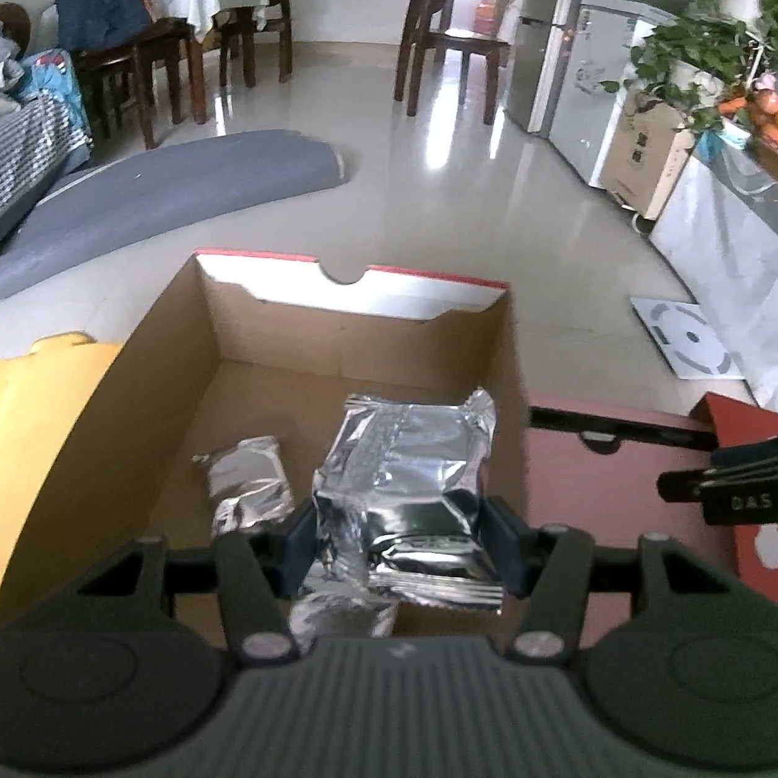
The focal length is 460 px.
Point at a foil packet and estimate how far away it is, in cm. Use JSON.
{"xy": [396, 489], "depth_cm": 13.8}
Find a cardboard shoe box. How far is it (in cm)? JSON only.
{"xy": [654, 143], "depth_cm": 103.5}
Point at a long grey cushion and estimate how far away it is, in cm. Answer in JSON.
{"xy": [135, 199], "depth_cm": 92.7}
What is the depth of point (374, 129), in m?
1.578
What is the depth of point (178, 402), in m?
0.322
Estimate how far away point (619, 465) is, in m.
0.360
